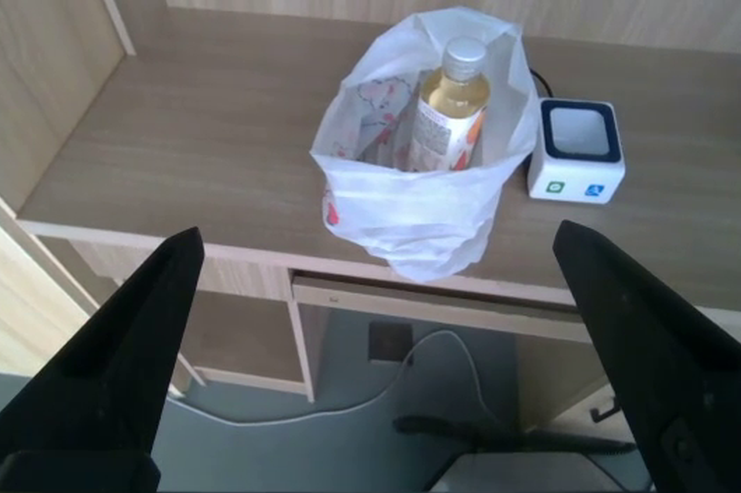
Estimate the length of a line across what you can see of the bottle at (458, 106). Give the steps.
Physical span ≈ 6.7 cm
Edge pixels: (418, 99), (484, 112)
Span in pixels = √((484 - 418)² + (112 - 99)²) = 67 px
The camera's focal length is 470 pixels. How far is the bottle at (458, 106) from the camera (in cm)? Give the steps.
Distance from the camera = focal length × physical span / span in pixels = 470 × 6.7 / 67 = 47.0 cm
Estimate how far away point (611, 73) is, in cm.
70.4
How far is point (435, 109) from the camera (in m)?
0.467
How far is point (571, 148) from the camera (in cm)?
53.1
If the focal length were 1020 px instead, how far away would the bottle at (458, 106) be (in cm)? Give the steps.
Distance from the camera = focal length × physical span / span in pixels = 1020 × 6.7 / 67 = 102.0 cm
